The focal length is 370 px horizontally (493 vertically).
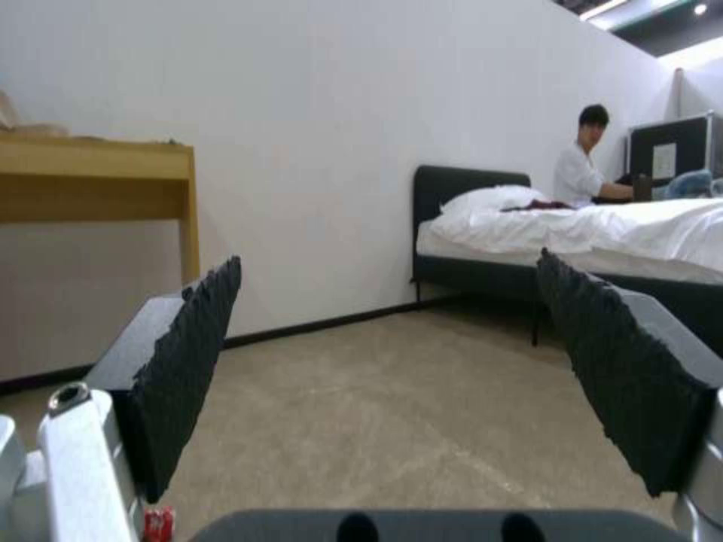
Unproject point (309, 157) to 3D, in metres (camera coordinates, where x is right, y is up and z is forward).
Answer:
(-0.340, 0.528, 2.336)

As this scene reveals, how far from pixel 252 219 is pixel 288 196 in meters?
0.25

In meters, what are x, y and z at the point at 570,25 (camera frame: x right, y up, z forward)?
(2.211, 1.948, 3.916)

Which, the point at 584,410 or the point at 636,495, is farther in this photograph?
the point at 584,410

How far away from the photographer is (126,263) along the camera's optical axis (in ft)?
6.07

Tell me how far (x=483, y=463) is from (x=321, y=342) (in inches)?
50.41

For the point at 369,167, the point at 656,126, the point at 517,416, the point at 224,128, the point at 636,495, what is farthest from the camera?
the point at 656,126

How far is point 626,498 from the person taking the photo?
921 mm

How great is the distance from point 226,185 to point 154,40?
0.62 m

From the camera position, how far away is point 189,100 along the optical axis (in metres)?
1.94

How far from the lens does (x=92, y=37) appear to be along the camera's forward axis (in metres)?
1.70

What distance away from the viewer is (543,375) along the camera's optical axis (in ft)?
5.36

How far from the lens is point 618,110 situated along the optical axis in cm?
464.6

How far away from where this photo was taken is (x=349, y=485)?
1007 millimetres

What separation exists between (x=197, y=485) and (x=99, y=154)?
1.05 m

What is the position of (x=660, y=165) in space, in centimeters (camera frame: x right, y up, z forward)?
(373.0, 96.9, 460.7)

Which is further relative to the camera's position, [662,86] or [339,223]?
[662,86]

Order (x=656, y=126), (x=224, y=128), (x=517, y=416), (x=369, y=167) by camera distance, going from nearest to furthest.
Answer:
(x=517, y=416) → (x=224, y=128) → (x=369, y=167) → (x=656, y=126)

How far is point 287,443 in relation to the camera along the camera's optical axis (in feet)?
3.98

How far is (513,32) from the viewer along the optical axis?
3402 mm

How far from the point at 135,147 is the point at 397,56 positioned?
1852 mm

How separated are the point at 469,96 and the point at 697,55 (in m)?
4.82

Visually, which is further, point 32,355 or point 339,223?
point 339,223
